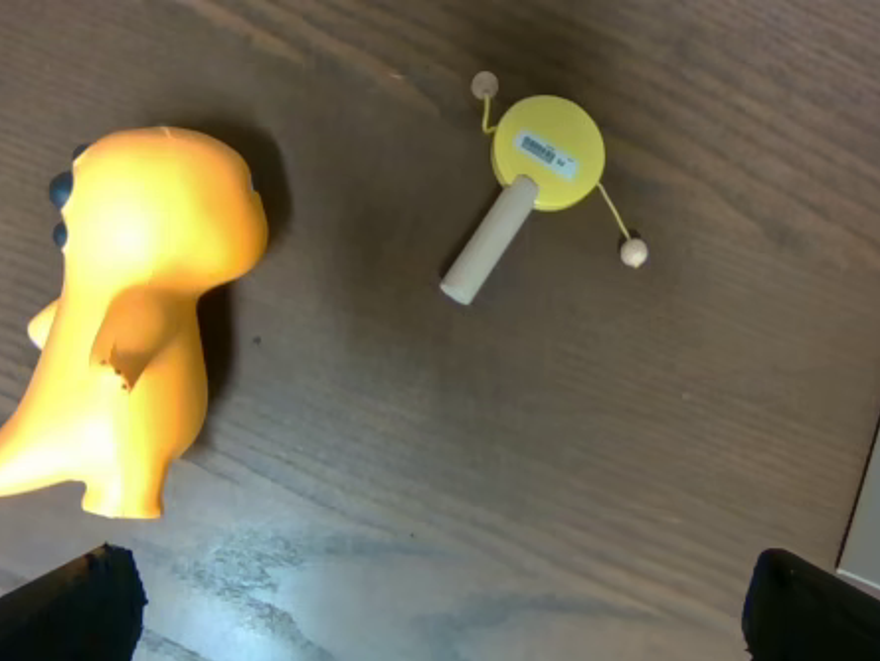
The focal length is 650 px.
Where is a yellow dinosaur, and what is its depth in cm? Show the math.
Position in the image: (163, 228)
Edges: (44, 485), (205, 134)
Span in the image = √((205 - 44)² + (485 - 134)²) = 386 px
Physical span ≈ 13.1 cm
Distance = focal length · physical span / span in the image = 650 · 13.1 / 386 = 22.1 cm
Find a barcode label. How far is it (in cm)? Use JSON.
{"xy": [532, 145], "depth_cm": 27.6}
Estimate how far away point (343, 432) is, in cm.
27.6
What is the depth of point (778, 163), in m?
0.30
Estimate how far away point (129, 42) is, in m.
0.27
